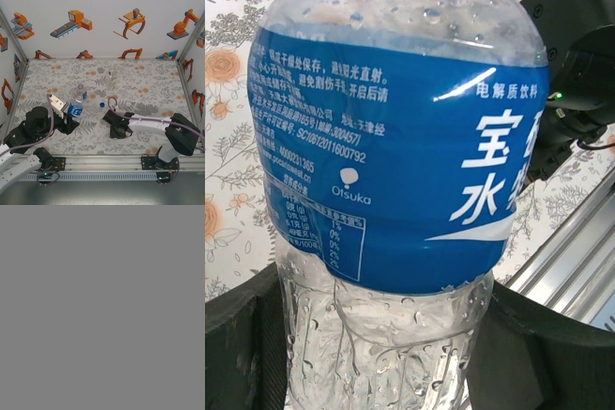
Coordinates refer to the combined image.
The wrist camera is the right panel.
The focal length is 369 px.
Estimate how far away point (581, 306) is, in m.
0.396
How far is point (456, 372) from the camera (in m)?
0.102
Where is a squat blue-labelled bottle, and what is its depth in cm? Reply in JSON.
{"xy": [390, 149], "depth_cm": 6.0}
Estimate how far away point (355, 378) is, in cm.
9.6
